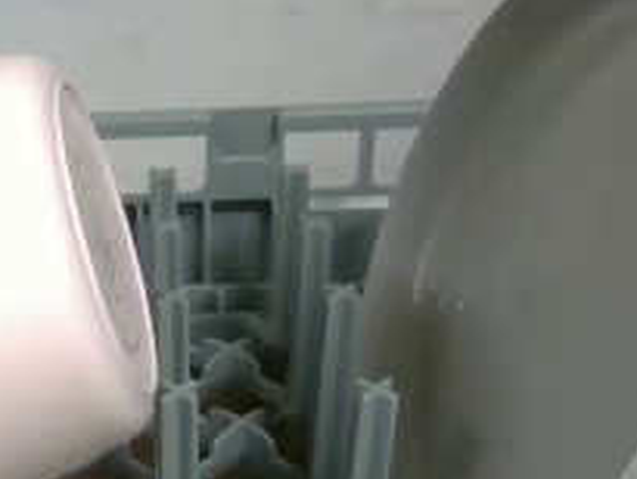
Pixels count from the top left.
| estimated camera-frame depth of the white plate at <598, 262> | 271 millimeters |
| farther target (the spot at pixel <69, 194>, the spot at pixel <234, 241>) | The spot at pixel <234, 241> |
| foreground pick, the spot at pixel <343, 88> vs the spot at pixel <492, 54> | The spot at pixel <492, 54> |
